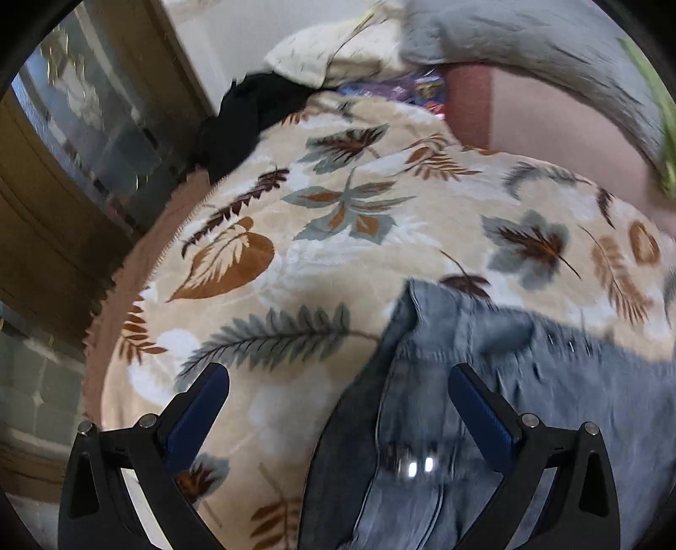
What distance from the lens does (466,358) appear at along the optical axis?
209mm

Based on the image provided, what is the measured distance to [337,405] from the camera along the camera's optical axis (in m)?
0.221

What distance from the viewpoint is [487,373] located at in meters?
0.192

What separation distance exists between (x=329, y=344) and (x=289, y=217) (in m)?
0.189

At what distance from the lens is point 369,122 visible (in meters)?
0.416

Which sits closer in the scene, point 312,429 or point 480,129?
point 312,429

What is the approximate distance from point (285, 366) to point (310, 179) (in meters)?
0.286

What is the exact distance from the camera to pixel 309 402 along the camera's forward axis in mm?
230

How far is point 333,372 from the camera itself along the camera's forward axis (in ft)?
0.789

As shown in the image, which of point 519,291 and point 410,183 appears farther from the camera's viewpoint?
point 410,183

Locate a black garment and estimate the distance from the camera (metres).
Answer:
(249, 114), 0.430 metres

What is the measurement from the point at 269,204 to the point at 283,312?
180 mm

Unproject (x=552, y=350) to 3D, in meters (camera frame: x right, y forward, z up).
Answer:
(0.215, 0.186, -0.059)

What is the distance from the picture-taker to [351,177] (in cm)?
36.5

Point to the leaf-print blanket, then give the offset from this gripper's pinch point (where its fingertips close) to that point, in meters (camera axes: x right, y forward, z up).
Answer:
[296,262], offset (-0.048, 0.178, 0.068)

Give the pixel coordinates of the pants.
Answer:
[560, 388]

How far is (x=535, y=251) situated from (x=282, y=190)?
0.386 m

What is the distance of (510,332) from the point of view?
0.694 feet

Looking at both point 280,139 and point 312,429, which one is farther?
point 280,139

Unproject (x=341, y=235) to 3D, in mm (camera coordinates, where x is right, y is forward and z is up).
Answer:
(6, 318, 68)
